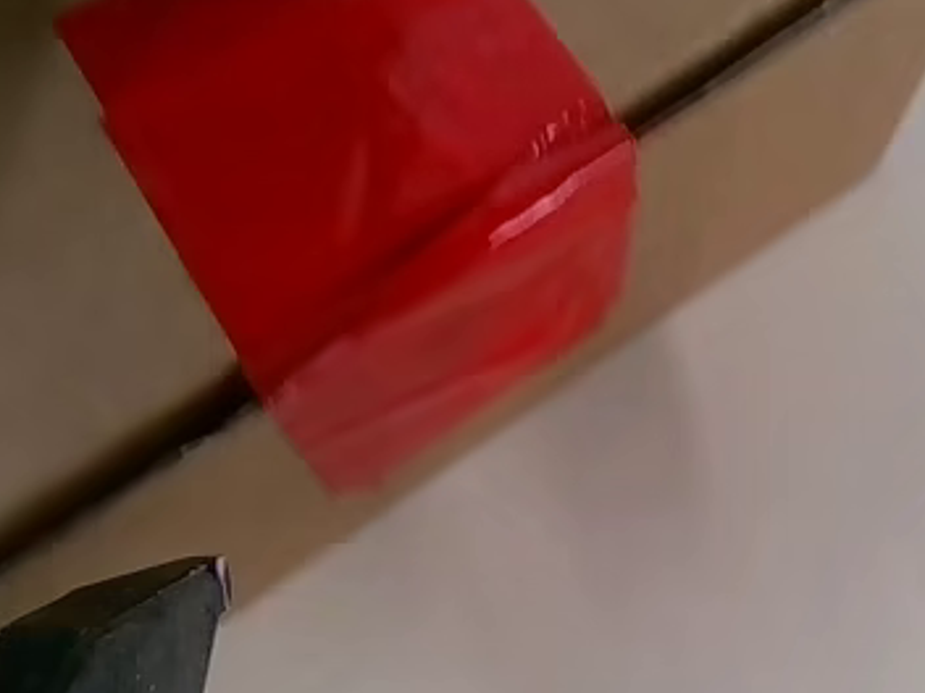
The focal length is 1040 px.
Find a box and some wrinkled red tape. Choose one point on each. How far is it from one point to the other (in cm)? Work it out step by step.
Box: at (6, 410), depth ≈ 10.7 cm
Wrinkled red tape: at (379, 166), depth ≈ 10.7 cm
Offset in the image plane ≈ 4.6 cm
Depth offset = 10.7 - 10.7 = 0.0 cm
Straight-line distance = √(offset in the image plane² + depth offset²) = √(4.6² + 0.0²) = 4.6 cm
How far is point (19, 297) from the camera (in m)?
0.109
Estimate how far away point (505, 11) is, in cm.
11.0
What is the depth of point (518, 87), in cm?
10.8
